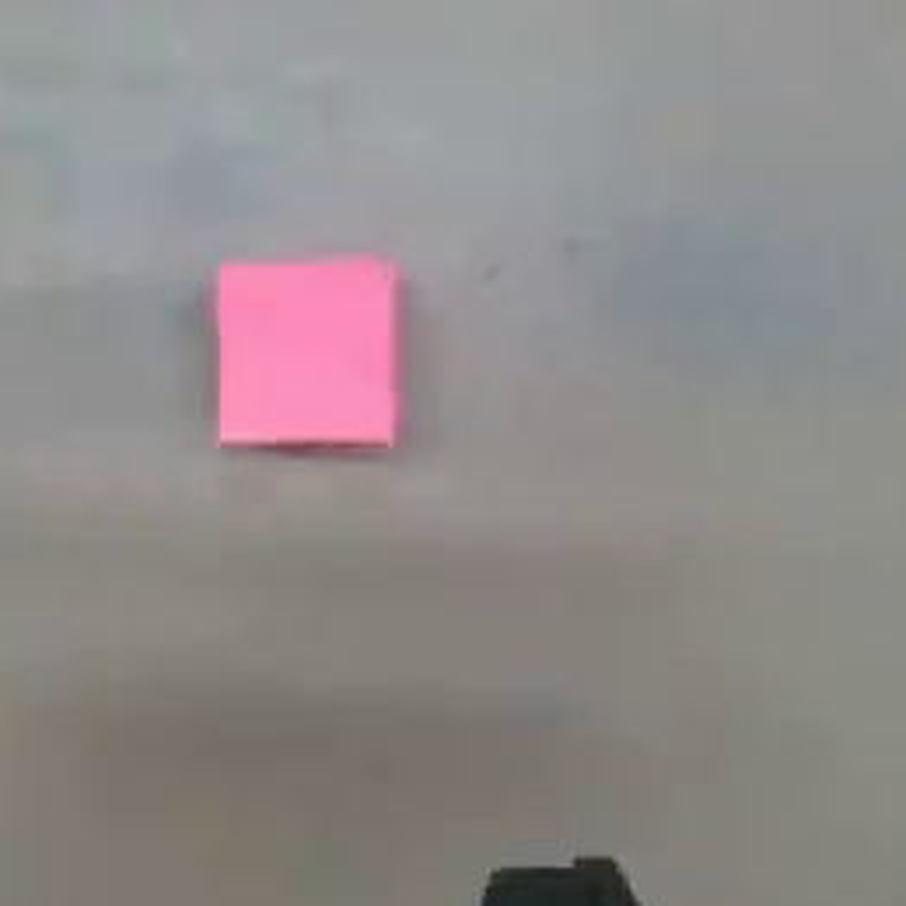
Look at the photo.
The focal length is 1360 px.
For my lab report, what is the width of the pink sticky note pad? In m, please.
0.061 m
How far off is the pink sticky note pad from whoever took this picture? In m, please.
0.465 m
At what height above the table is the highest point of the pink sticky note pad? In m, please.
0.116 m
